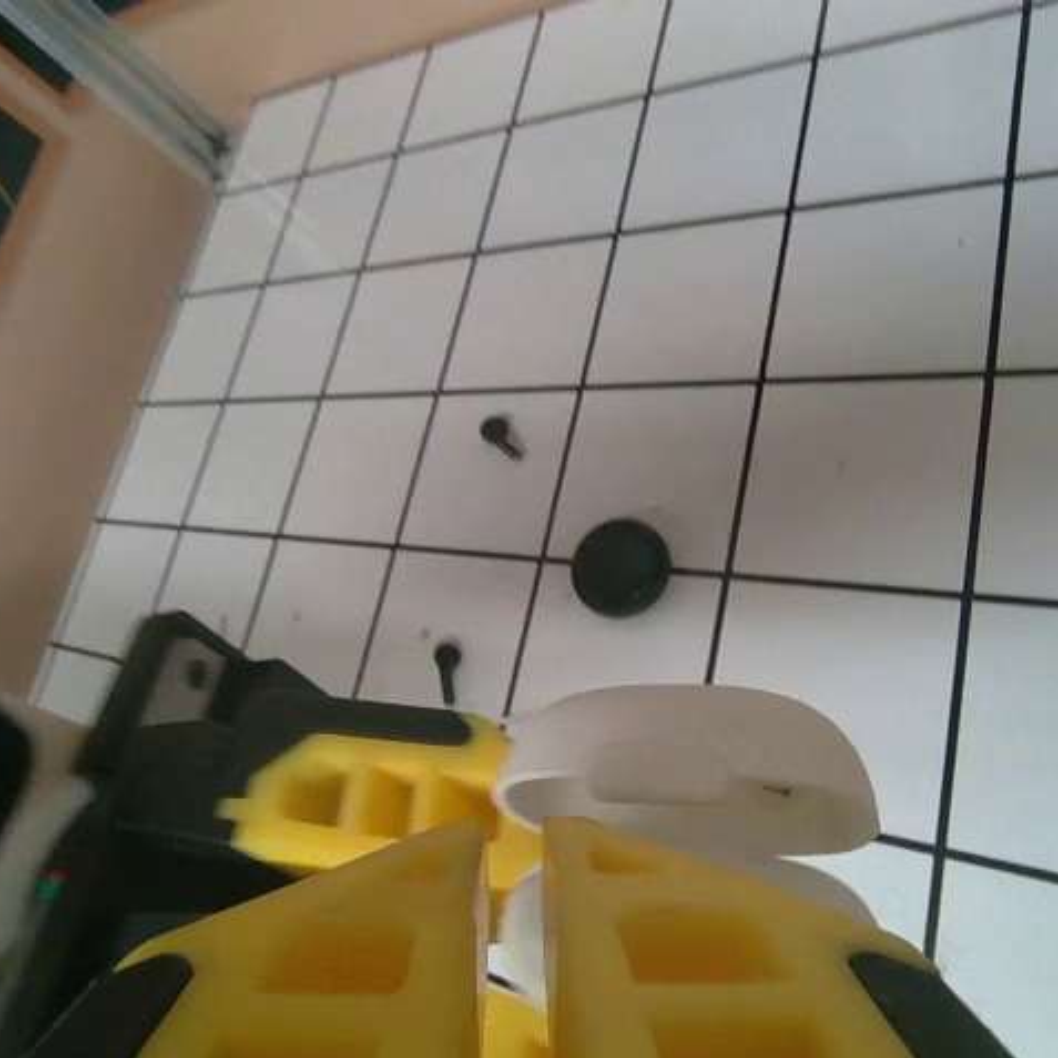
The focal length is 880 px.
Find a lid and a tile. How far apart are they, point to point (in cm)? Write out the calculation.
Lid: pixel (730, 775), depth ≈ 9.8 cm
Tile: pixel (863, 466), depth ≈ 38.9 cm
Offset across the image ≈ 15.0 cm
Depth offset = 38.9 − 9.8 = 29.1 cm
Total distance = √(offset across the image² + depth offset²) = √(15.0² + 29.1²) = 32.7 cm
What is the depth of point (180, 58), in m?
0.749
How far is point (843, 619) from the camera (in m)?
0.372
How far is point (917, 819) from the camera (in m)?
0.333
